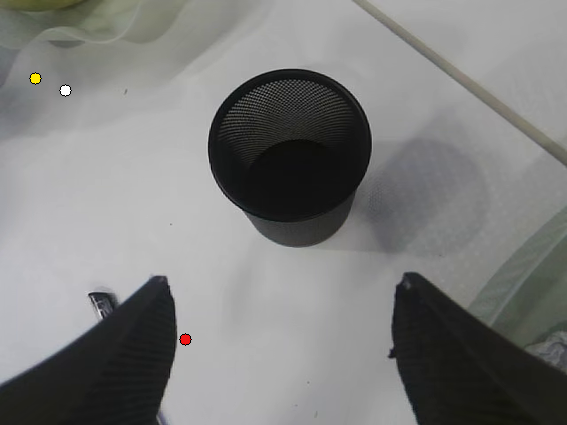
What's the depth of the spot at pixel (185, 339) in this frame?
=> Approx. 29.9 centimetres.
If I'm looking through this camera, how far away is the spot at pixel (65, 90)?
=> Approx. 36.0 centimetres.
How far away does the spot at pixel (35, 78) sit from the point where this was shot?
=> Approx. 36.5 centimetres.
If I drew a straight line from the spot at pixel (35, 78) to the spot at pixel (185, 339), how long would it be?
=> Approx. 25.0 centimetres.
